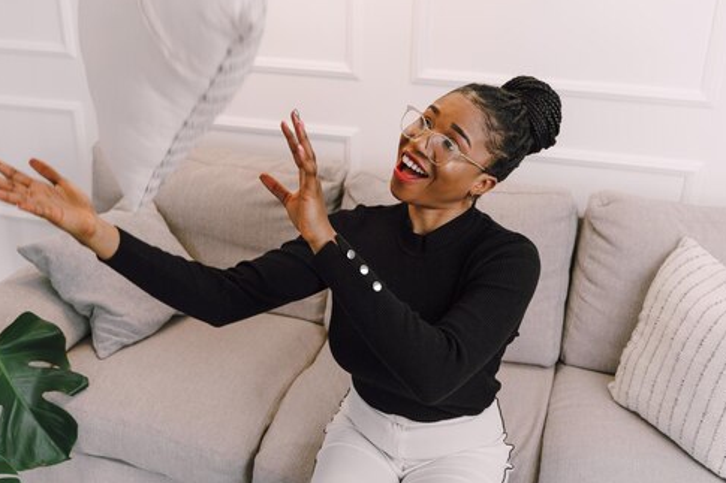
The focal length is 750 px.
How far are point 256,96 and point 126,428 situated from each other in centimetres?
112

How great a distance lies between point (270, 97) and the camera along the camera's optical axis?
2.34 metres

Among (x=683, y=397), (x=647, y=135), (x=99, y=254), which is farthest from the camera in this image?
(x=647, y=135)

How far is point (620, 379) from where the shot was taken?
5.75ft

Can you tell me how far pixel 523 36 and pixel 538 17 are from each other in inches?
2.5

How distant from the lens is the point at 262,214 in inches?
80.6

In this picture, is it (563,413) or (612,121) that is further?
(612,121)

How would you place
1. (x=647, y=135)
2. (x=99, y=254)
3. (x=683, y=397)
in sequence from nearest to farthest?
(x=99, y=254) → (x=683, y=397) → (x=647, y=135)

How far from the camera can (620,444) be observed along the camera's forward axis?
5.21 ft

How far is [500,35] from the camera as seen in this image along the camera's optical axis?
2060 millimetres

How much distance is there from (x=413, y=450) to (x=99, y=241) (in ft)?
2.20

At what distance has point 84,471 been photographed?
5.90 ft

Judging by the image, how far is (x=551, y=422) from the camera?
1.70 meters

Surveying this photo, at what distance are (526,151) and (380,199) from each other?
2.07ft

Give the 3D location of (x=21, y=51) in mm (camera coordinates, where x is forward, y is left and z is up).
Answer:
(2524, 1152, 642)

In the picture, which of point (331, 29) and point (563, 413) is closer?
point (563, 413)

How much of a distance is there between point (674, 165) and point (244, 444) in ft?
4.37

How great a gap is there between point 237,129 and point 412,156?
48.3 inches

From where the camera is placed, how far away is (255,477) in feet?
5.21

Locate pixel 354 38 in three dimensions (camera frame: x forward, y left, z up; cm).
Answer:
(217, 3, 59)

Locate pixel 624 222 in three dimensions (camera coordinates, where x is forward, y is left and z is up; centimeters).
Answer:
(185, -65, 5)

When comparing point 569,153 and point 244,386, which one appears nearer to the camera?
point 244,386

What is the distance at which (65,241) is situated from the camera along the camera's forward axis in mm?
1878
